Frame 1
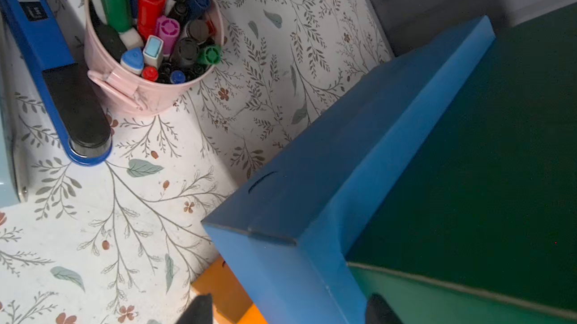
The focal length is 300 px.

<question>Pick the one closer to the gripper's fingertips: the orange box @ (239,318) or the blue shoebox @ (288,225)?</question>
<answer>the blue shoebox</answer>
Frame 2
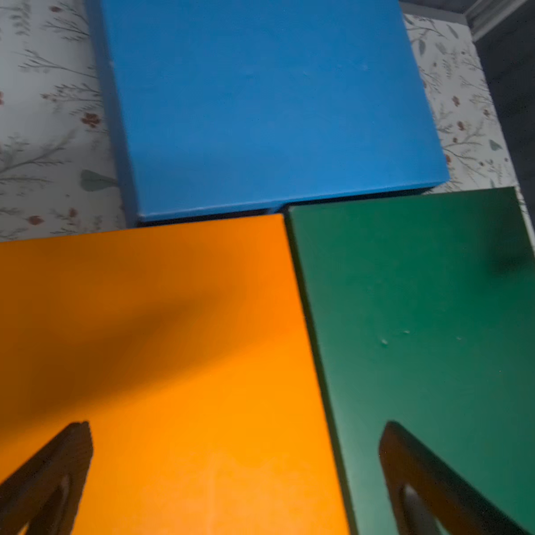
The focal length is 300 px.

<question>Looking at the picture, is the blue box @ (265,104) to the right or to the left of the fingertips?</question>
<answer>right</answer>
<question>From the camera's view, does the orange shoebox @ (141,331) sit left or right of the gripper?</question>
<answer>left</answer>
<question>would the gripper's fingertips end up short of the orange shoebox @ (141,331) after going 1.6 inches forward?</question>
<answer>yep</answer>
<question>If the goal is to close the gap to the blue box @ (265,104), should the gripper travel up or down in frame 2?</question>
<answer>up</answer>
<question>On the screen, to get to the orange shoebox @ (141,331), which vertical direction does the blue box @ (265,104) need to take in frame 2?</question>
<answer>down</answer>
